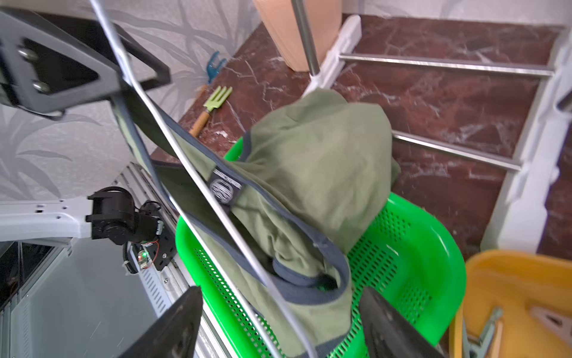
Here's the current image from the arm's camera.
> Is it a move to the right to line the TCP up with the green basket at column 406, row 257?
Yes
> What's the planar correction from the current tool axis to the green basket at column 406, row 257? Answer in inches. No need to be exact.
The in-plane displacement from the gripper axis to the green basket at column 406, row 257 amounts to 7 inches to the right and 5 inches down.
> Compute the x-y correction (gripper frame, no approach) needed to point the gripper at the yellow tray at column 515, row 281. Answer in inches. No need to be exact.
To line the gripper up with the yellow tray at column 515, row 281 in its own frame, it should move 11 inches to the right and 5 inches down.
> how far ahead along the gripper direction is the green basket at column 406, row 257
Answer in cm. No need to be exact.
Depth-wise, along the approach, the green basket at column 406, row 257 lies in front of the fingers by 15 centimetres.
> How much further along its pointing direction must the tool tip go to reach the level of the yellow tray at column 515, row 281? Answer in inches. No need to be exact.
In the gripper's forward direction, the gap from the tips to the yellow tray at column 515, row 281 measures 4 inches.
